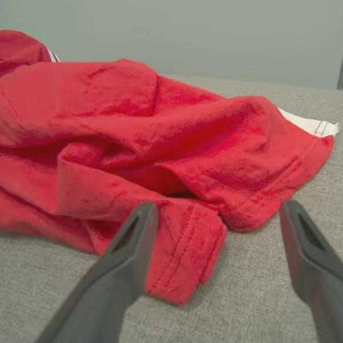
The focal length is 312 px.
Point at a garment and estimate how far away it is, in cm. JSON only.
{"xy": [105, 130], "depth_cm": 16.5}
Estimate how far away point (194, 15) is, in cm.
65.9
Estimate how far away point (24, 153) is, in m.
0.20
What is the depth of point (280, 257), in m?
0.18
